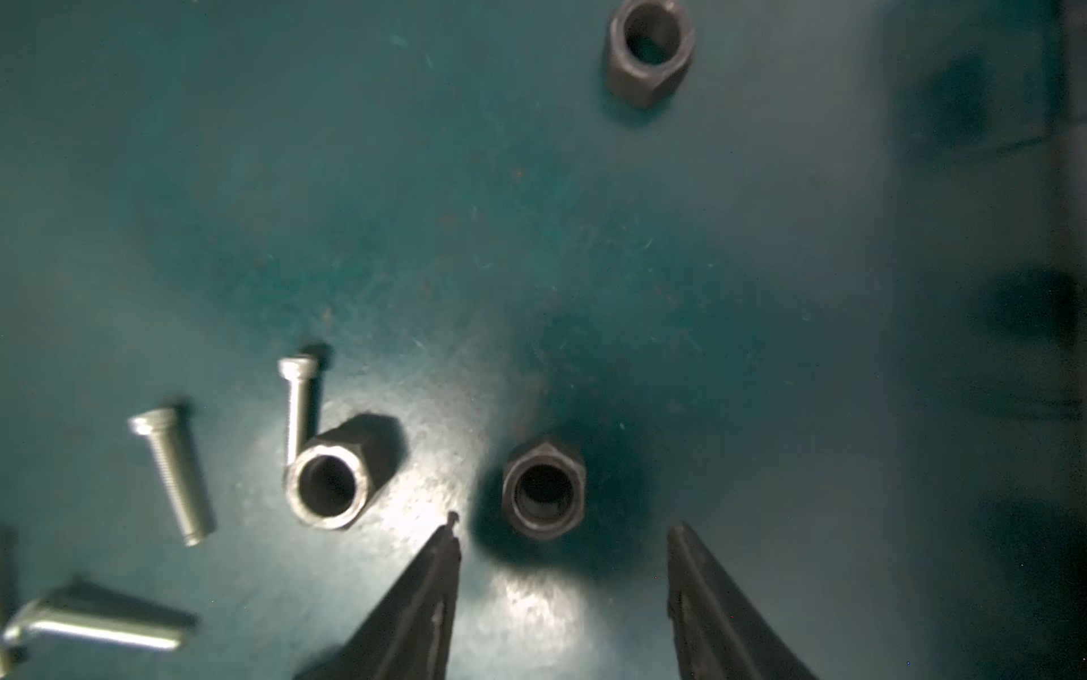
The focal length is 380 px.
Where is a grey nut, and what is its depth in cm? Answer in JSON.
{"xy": [651, 26], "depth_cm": 10.3}
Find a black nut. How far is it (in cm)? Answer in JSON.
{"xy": [545, 466], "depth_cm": 10.3}
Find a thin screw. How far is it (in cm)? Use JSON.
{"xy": [156, 423], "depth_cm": 10.1}
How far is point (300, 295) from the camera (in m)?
0.107
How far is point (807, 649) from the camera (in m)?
0.109
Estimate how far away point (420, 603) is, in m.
0.069
